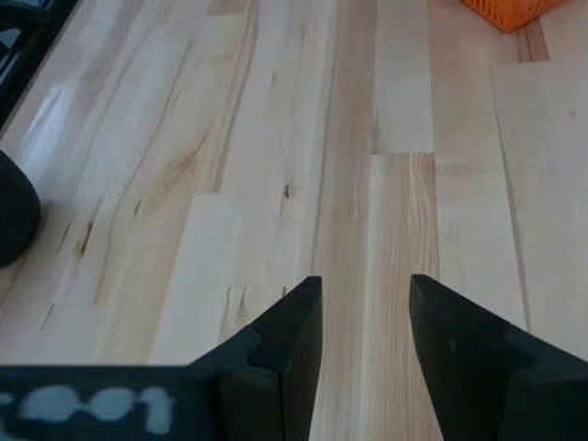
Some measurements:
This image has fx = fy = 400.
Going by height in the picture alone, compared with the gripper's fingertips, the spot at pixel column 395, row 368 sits lower.
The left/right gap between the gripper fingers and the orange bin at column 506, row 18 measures 4.8in to the right.
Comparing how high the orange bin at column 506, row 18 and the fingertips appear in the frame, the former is higher.
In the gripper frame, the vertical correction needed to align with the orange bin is 4.0in up.
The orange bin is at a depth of 11.9in.
